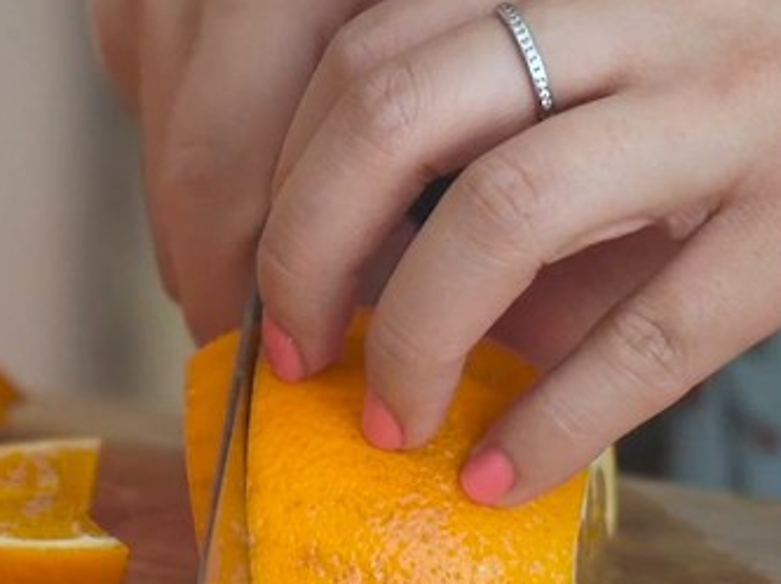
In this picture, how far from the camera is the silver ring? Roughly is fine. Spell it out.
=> four hundred ninety-three millimetres
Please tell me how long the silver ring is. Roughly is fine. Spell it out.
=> eighteen millimetres
